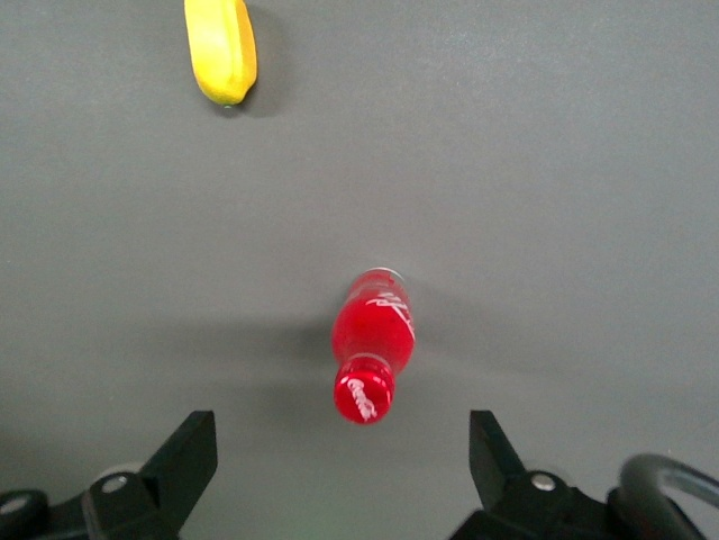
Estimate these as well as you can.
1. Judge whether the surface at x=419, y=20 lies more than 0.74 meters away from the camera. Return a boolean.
false
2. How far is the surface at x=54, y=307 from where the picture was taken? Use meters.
0.391 meters
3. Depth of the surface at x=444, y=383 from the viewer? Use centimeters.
38.5 centimeters
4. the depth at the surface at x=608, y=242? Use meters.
0.356 meters
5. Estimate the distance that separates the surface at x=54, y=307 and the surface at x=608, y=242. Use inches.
19.3 inches
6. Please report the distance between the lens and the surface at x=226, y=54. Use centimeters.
30.4 centimeters
